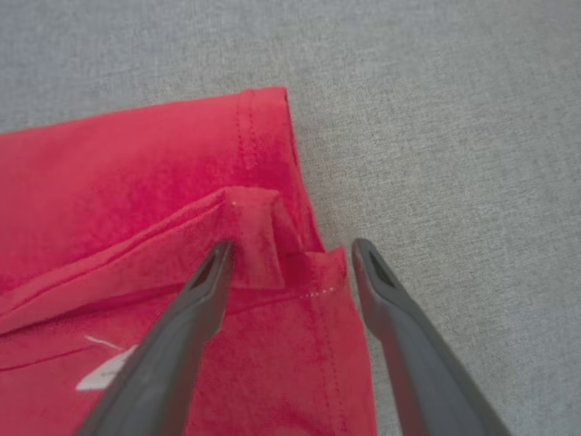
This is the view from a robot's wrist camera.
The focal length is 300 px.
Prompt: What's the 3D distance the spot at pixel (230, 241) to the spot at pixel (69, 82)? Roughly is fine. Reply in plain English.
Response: A straight line from the spot at pixel (230, 241) to the spot at pixel (69, 82) would be 11cm long.

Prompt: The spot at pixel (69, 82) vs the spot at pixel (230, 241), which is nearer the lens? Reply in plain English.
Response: The nearer to the camera, of the spot at pixel (69, 82) and the spot at pixel (230, 241), is the spot at pixel (230, 241).

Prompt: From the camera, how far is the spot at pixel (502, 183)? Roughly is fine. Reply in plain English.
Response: From the lens, the spot at pixel (502, 183) is about 13cm away.

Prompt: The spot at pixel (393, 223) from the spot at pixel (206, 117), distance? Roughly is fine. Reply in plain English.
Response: The estimated distance from the spot at pixel (206, 117) to the spot at pixel (393, 223) is 9cm.

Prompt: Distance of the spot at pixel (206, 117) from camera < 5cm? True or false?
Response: false

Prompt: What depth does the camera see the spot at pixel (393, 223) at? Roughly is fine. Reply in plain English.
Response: The z-distance from the camera to the spot at pixel (393, 223) is 13cm.

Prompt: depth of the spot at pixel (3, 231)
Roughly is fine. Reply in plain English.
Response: The image puts the spot at pixel (3, 231) at a depth of 12cm.

